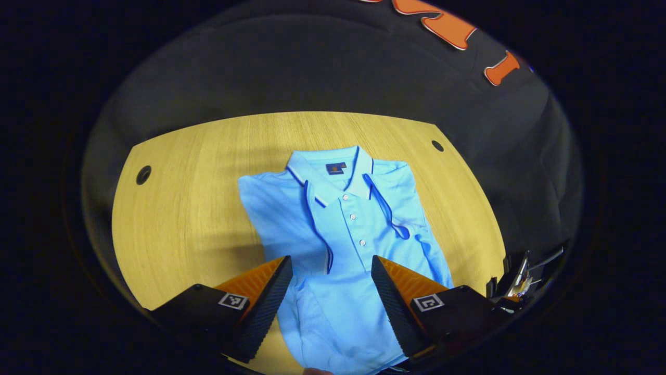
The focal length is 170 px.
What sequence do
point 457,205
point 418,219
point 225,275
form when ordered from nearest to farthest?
1. point 225,275
2. point 418,219
3. point 457,205

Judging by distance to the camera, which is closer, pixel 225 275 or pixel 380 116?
pixel 225 275

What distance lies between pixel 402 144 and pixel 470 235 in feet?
1.132

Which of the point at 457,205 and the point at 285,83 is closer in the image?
the point at 285,83

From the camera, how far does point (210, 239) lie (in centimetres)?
19.6

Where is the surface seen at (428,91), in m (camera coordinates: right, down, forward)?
(0.278, -0.328, 0.333)

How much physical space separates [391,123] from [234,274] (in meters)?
0.569

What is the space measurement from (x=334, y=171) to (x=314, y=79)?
0.237 meters

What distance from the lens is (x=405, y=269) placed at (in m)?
0.113

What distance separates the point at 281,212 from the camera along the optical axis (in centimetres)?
25.1

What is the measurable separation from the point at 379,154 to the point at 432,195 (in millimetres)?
170

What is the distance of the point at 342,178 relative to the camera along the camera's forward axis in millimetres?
307

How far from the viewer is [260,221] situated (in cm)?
23.7

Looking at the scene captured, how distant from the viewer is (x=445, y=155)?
0.461 meters

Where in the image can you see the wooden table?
(182,219)

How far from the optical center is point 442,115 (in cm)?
46.2

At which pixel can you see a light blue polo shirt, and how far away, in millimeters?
(353, 245), 248 millimeters

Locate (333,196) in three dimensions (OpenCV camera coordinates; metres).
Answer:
(0.003, 0.008, 0.284)

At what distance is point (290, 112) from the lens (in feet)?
1.223
